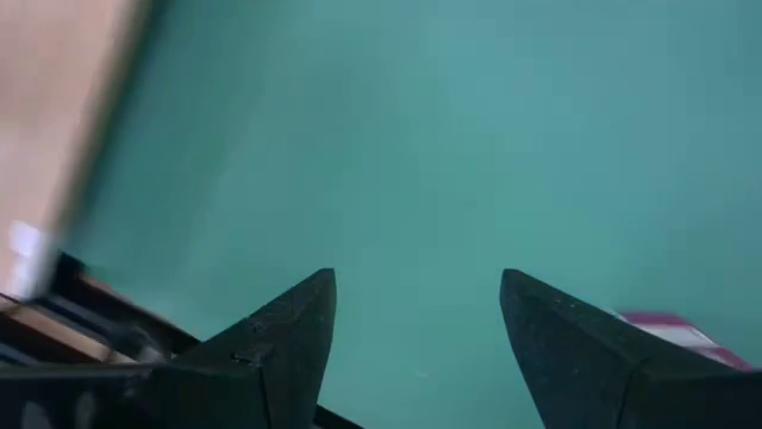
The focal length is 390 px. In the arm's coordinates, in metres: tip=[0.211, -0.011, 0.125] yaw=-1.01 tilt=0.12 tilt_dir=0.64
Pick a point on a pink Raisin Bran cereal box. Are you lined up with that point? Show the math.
Pink Raisin Bran cereal box: at (664, 325)
Where the gripper would land: (403, 198)
Error right in the image ≈ 0.168 m
Error up in the image ≈ -0.079 m
Image right, in the arm's axes = (cos(yaw), sin(yaw)) = (cos(-1.01), sin(-1.01)) = (0.532, -0.847)
Image up, in the arm's axes = (-sin(yaw), cos(yaw)) = (0.847, 0.532)
Move = error right × image right + error up × image up = 0.168 × (0.532, -0.847) + (-0.079) × (0.847, 0.532) = (0.022, -0.184) m
Goal = tip + move = (0.211, -0.011) + (0.022, -0.184) = (0.233, -0.195) m
Length of the move = √(0.022² + (-0.184)²) = 0.185 m
Lined up (within 0.02 m)? 0.185 ≥ 0.02, so no
